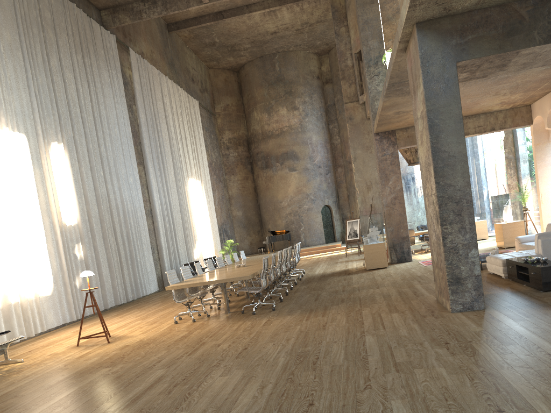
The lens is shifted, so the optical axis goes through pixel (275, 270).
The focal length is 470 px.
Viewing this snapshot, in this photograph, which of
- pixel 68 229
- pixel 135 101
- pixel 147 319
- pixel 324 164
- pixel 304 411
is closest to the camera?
pixel 304 411

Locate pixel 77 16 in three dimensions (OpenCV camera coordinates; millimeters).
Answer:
(-5633, -7240, 13470)

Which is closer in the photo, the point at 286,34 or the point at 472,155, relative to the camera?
the point at 286,34

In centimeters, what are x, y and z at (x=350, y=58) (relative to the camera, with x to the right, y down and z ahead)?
(322, -911, 2030)

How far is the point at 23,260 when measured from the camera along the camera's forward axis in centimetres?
994

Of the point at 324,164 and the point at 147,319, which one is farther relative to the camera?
the point at 324,164

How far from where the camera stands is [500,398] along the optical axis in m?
3.45

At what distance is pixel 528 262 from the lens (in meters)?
7.55

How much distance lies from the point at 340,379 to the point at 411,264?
31.0 feet

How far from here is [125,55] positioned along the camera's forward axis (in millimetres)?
16656

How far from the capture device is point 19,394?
5.61 metres

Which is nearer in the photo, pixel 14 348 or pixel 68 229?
pixel 14 348

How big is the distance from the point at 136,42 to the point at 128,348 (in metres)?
14.6

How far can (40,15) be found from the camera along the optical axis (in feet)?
38.5

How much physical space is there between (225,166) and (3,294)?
2040 cm

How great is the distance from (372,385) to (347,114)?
1824cm

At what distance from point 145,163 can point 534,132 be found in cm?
1248

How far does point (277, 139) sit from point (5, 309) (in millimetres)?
20783

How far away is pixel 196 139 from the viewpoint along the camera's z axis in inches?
908

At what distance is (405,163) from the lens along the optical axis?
87.3ft

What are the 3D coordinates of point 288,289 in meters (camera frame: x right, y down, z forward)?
(0.33, 0.48, 11.74)

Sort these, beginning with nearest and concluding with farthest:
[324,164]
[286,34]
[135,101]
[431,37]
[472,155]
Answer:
[431,37], [135,101], [286,34], [324,164], [472,155]

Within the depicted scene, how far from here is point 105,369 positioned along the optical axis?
6.21 m
